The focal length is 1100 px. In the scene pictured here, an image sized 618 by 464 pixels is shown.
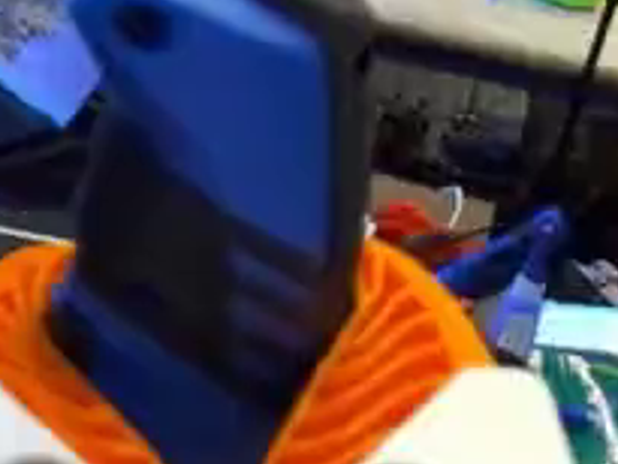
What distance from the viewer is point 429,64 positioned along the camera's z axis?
220.0 centimetres

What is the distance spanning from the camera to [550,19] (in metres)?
2.42

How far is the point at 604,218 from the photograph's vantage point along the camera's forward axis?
2.37 metres

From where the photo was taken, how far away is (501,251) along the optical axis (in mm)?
1074

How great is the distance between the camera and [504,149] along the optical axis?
3.32m

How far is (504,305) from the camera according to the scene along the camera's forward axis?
0.97 m

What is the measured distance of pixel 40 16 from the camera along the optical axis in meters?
1.17

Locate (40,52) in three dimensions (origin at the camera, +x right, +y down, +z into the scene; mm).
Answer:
(-285, -191, 1141)

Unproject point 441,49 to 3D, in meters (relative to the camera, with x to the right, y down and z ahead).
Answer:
(0.254, -0.357, 2.182)

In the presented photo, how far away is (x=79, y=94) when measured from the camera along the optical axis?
108.4 cm

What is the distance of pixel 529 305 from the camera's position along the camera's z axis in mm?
956

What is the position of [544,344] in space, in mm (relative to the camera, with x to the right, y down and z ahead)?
(201, 98, 994)
